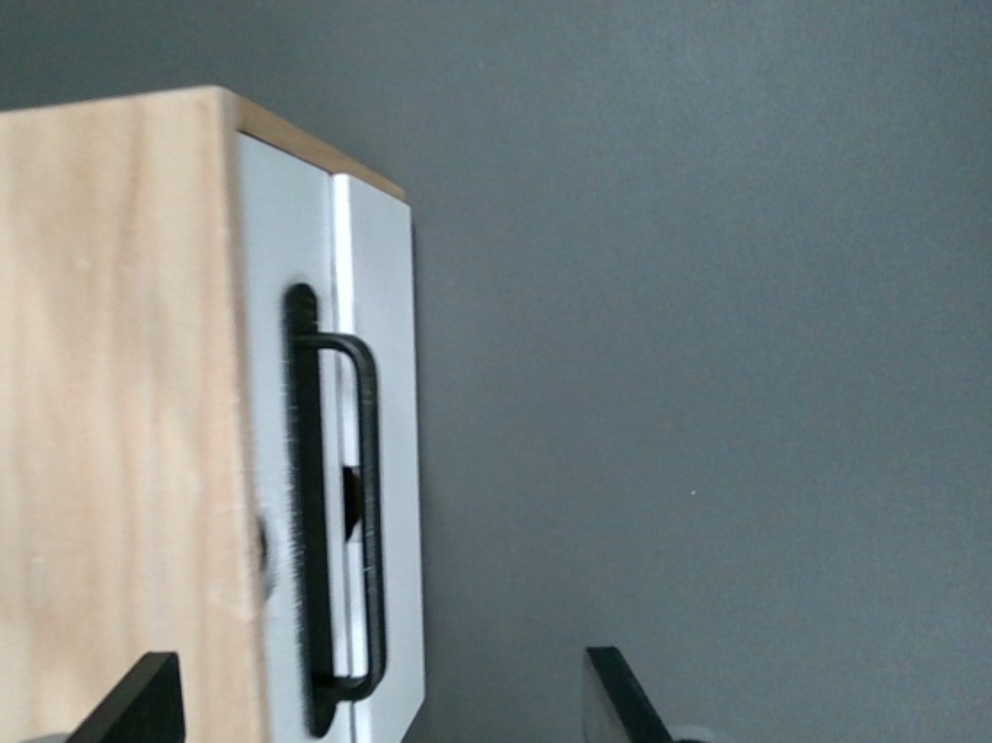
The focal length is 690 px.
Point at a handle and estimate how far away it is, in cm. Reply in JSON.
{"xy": [329, 688], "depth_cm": 31.7}
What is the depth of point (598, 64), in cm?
39.0
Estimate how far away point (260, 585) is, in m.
0.27
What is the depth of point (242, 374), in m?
0.25
